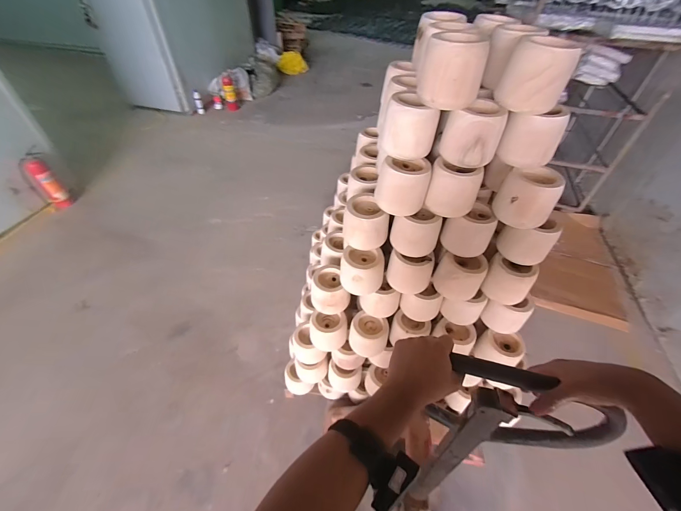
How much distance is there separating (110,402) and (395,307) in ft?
4.514

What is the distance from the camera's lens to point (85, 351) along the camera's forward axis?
1.522 metres

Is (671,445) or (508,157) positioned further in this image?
(508,157)

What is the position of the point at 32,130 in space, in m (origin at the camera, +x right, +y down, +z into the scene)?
(-2.042, -0.833, 1.976)

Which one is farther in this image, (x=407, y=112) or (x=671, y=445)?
(x=407, y=112)

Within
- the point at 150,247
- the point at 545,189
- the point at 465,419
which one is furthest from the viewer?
the point at 150,247

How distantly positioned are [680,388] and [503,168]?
1492 millimetres

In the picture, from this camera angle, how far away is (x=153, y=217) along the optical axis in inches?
79.27

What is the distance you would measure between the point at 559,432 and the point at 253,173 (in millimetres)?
2417

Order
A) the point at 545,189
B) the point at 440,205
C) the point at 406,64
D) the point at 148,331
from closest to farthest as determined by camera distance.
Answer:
1. the point at 545,189
2. the point at 440,205
3. the point at 406,64
4. the point at 148,331

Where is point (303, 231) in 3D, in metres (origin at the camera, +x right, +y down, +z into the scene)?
(-0.254, -0.171, 2.077)

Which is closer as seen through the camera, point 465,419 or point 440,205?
point 465,419

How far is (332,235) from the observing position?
1.109 metres

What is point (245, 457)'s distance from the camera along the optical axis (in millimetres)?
1245

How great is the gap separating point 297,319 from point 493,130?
1092mm

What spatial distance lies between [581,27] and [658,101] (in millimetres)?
569

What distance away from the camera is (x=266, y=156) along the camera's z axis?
2.636 m

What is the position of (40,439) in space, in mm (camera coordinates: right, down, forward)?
(-1243, 761, 1233)

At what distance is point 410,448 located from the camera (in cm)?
92.0

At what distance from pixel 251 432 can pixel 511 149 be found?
142.9 centimetres

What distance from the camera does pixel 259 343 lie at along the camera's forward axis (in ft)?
5.073

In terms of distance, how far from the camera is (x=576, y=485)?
106.0cm

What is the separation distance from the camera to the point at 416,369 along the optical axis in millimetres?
442
